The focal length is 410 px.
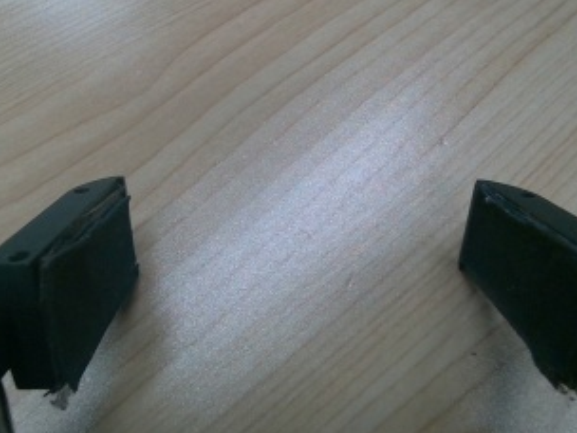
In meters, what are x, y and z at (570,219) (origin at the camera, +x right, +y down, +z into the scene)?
(0.052, 0.000, 0.077)

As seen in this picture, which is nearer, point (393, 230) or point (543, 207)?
point (543, 207)

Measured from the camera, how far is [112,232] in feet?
0.264

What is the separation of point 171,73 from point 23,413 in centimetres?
9.7

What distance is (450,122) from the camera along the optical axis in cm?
12.4

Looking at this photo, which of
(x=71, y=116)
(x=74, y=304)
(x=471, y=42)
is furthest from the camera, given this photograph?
(x=471, y=42)

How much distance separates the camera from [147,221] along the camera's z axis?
4.18 inches

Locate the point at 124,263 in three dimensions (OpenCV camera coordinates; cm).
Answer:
(-3.5, 1.0, 8.6)

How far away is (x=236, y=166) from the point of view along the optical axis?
0.374 ft

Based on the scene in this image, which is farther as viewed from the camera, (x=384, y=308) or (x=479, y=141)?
(x=479, y=141)

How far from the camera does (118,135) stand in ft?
0.378

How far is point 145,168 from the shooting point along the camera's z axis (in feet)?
0.367

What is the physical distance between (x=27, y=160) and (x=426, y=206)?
0.361 ft

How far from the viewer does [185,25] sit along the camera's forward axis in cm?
13.3

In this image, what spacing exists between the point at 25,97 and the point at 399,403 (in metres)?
0.131

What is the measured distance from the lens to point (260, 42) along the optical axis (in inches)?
5.20

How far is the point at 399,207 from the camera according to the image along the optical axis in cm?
11.2

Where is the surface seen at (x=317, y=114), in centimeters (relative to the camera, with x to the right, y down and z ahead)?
(0.9, -3.0, 12.2)

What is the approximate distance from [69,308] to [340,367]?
0.059 meters

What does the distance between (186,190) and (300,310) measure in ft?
0.143

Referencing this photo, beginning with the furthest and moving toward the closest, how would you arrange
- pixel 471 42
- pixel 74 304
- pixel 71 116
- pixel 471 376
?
pixel 471 42, pixel 71 116, pixel 471 376, pixel 74 304

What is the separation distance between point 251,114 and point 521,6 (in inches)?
4.12

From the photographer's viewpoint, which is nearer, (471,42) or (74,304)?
(74,304)
